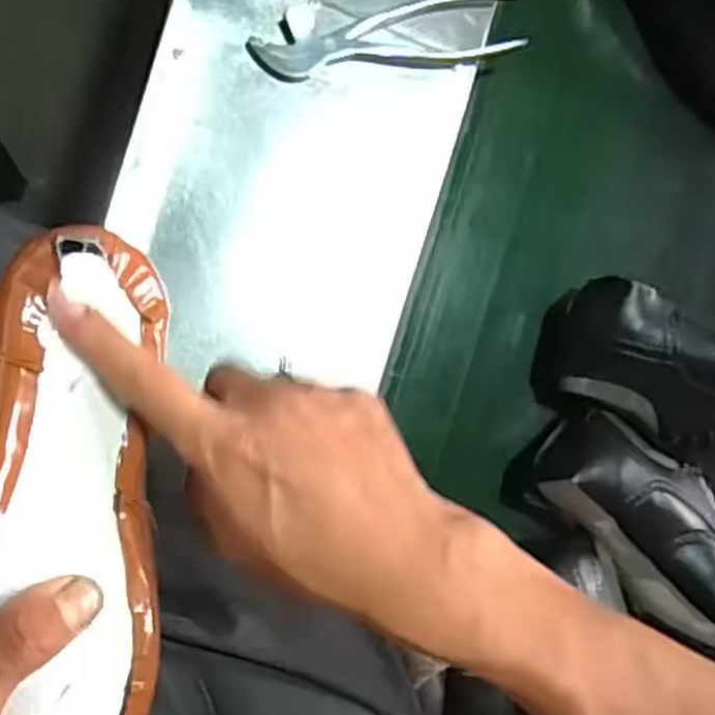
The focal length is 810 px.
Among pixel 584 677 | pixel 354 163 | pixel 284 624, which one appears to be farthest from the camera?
pixel 354 163

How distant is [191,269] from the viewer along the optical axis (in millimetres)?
575

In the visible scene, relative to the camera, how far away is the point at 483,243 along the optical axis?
2.193 ft

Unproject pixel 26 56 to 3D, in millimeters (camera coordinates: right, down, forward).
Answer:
(-520, -463, 1296)

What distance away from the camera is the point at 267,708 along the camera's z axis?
38.8 centimetres

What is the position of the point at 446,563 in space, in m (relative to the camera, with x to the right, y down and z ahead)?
(0.035, 0.082, 0.314)

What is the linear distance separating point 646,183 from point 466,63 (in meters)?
0.20

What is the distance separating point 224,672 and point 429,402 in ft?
1.02

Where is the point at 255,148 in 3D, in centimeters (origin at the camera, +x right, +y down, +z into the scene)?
(-7.4, -14.6, 59.6)

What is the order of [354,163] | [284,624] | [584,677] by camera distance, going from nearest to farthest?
[584,677]
[284,624]
[354,163]

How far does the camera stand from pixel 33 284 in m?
0.32

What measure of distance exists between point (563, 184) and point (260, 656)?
1.545 ft

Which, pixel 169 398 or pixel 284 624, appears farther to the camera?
pixel 284 624

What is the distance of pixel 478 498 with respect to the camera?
65.4cm

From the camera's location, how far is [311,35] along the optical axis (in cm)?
59.7

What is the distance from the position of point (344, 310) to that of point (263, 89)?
0.17 metres

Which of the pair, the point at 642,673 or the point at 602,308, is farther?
the point at 602,308

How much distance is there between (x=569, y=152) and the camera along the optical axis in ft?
2.30

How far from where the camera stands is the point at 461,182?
26.03 inches

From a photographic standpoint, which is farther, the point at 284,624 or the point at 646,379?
the point at 646,379

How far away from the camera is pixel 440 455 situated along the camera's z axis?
2.134 ft

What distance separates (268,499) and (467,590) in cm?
8.6

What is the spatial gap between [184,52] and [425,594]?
0.43 metres
